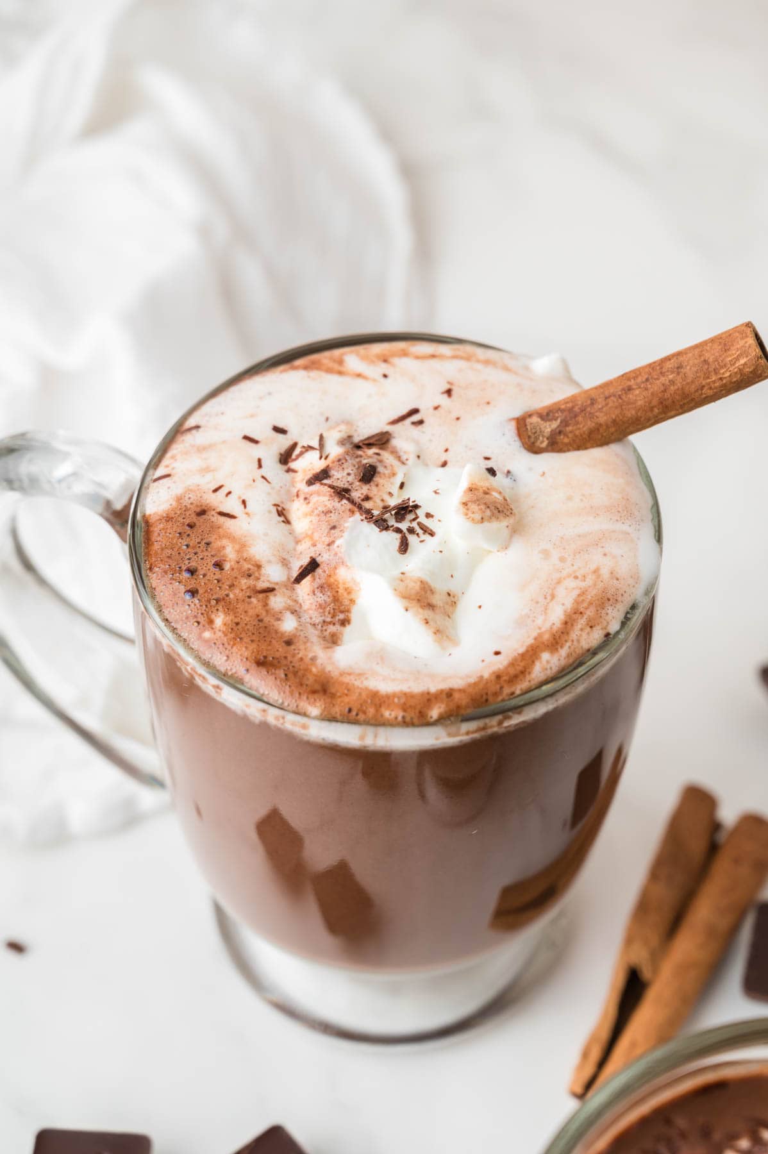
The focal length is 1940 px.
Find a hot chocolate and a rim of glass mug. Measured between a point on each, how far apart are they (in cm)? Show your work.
Hot chocolate: at (390, 649), depth ~ 31.5 cm
Rim of glass mug: at (368, 729), depth ~ 30.6 cm
Gap across the image ~ 1.3 cm
Depth gap = 31.5 - 30.6 = 0.9 cm
Total distance = sqrt(gap across the image**2 + depth gap**2) = sqrt(1.3**2 + 0.9**2) = 1.6 cm
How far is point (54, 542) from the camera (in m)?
0.471
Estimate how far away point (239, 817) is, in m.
0.340
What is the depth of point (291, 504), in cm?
33.6
